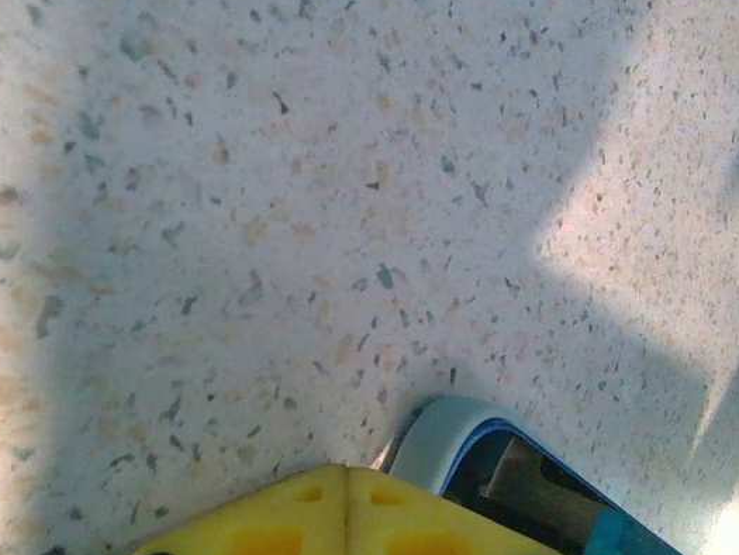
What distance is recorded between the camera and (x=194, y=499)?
2.97 inches

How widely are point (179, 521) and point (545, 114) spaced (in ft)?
0.369

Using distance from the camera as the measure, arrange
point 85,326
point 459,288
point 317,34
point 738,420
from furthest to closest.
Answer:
point 738,420 > point 459,288 > point 317,34 > point 85,326

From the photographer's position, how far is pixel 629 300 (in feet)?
0.559

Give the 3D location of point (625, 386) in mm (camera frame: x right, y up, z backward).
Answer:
(80, -34, -175)

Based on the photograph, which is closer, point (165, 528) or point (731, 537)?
point (165, 528)

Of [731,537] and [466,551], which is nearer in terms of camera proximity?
[466,551]

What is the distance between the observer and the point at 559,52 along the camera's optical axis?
13.1 cm

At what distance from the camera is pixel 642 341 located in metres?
0.180

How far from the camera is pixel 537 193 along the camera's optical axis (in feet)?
0.425

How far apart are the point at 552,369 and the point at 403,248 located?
0.212ft

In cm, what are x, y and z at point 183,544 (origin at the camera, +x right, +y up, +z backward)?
(-2.2, -3.2, -6.3)

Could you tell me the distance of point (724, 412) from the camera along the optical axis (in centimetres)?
25.3

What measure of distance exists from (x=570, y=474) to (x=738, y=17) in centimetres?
19.0

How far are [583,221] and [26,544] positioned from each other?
136 millimetres

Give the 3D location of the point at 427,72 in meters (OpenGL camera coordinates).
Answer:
(0.010, 0.037, -0.101)

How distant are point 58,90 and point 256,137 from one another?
0.086 feet

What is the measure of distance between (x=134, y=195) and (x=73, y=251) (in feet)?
0.033

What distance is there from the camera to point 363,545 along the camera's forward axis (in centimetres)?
6.4

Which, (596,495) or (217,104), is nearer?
(217,104)

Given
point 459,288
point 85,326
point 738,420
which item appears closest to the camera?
point 85,326

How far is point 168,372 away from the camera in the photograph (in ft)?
0.234

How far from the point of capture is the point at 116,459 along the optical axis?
6.7cm
